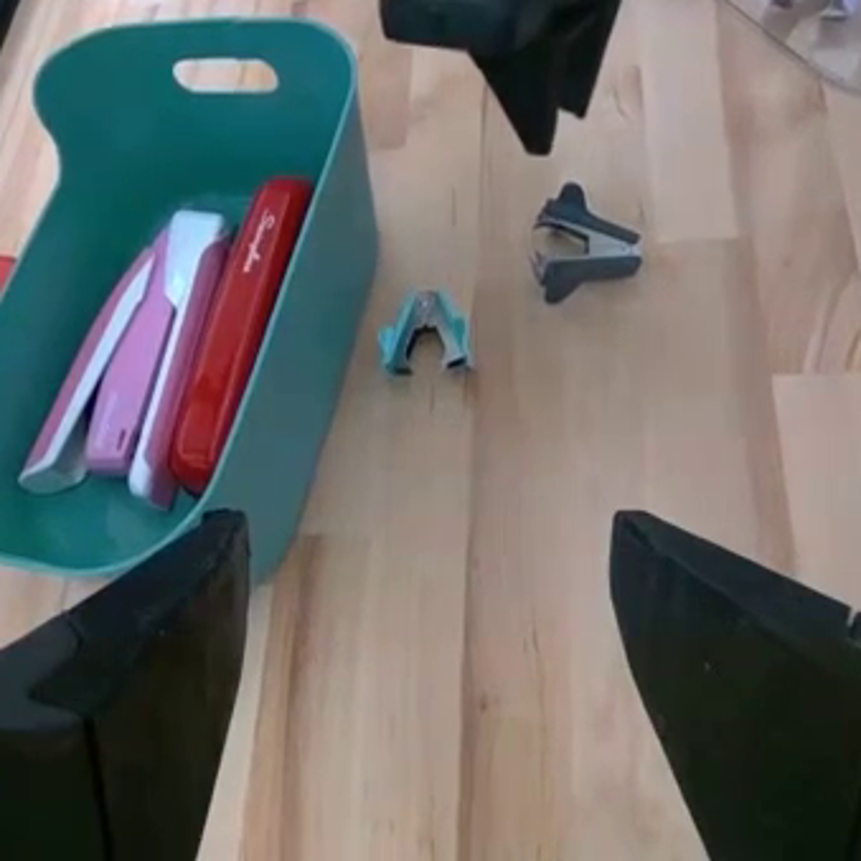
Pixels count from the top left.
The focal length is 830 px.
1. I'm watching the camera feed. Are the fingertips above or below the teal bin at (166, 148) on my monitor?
below
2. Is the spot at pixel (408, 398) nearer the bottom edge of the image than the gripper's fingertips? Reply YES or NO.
NO
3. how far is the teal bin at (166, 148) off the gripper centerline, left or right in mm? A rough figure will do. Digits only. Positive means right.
-125
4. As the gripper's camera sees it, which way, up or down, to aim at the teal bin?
up
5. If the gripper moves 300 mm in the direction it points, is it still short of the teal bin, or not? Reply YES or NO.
YES
